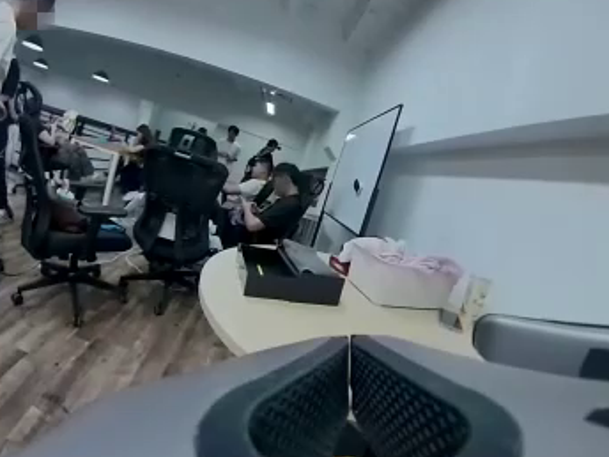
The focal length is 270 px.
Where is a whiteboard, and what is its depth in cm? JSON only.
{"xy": [367, 144], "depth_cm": 200.3}
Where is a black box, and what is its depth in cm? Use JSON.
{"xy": [292, 280], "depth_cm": 62.0}
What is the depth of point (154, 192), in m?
1.414
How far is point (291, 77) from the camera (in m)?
3.252
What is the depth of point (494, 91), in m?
1.018
